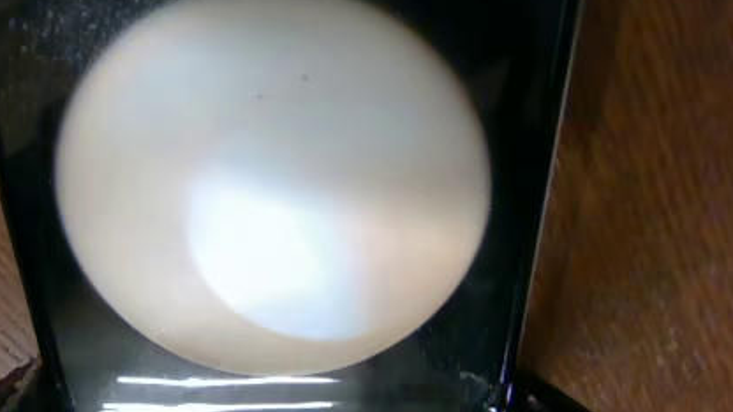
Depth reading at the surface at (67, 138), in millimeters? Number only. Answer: 66
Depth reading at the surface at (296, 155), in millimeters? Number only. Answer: 67
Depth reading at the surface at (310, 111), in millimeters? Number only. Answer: 65
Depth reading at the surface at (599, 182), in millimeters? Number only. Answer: 88
